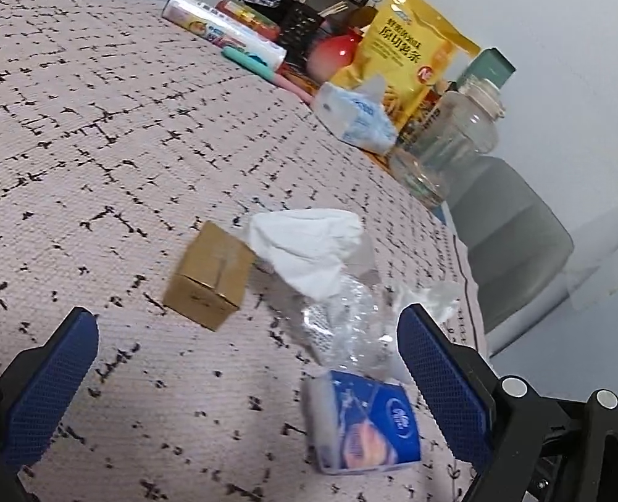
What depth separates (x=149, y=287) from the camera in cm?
17.8

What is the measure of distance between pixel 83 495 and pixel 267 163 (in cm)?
30.6

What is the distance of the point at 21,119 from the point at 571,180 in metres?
1.281

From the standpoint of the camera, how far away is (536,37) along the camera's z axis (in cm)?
79.6

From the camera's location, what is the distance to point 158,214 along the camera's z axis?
213mm

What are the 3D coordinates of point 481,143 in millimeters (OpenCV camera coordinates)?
(291, -165, 564)

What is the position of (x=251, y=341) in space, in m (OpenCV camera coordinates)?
(-0.030, 0.050, 0.200)

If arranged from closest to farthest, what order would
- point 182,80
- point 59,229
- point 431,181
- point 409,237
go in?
1. point 59,229
2. point 182,80
3. point 409,237
4. point 431,181

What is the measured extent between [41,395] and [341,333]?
17.6cm

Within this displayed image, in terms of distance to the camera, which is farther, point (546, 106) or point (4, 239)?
point (546, 106)

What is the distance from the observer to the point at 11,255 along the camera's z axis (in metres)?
0.132

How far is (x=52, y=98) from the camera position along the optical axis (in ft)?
0.681

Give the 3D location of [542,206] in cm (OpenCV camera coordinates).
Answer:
(61.1, -9.1, 84.8)

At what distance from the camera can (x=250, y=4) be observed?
0.777m

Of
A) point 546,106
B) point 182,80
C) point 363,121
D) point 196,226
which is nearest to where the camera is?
point 196,226

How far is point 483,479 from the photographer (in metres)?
0.051

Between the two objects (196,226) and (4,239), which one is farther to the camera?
(196,226)

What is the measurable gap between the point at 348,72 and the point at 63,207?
0.638 metres

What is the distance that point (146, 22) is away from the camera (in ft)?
1.354

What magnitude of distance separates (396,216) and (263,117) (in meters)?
0.209

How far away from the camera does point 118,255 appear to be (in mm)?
176

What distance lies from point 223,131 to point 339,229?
18.3cm

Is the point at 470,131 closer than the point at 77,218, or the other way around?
the point at 77,218
